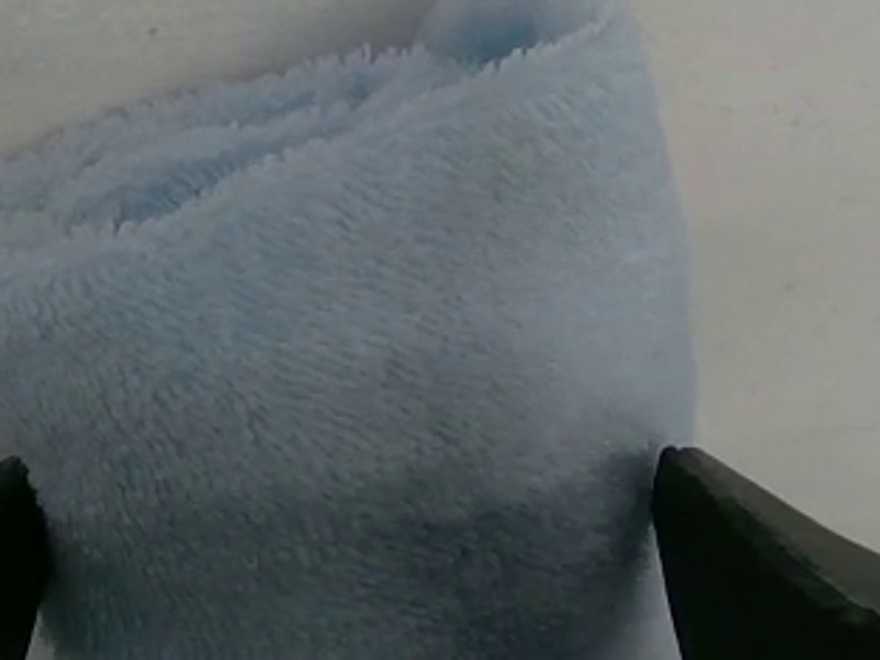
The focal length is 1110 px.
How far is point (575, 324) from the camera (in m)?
0.139
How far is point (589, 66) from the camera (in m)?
0.136
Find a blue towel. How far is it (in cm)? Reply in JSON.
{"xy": [321, 338], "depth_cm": 12.7}
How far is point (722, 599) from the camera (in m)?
0.120
